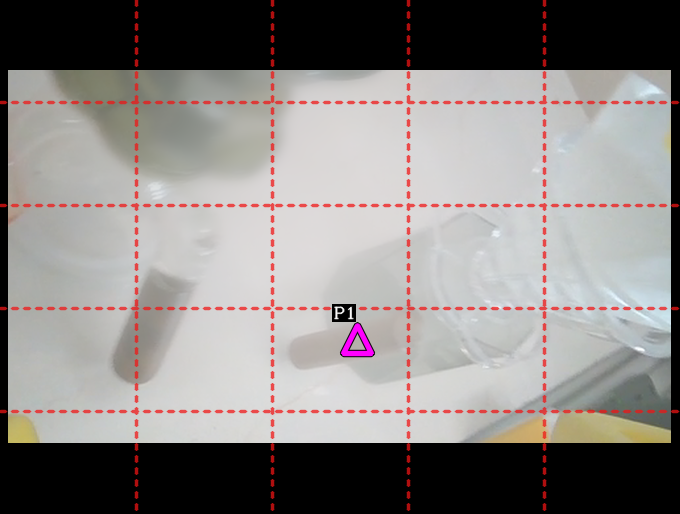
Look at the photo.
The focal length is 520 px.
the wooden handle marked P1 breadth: 1.8 cm
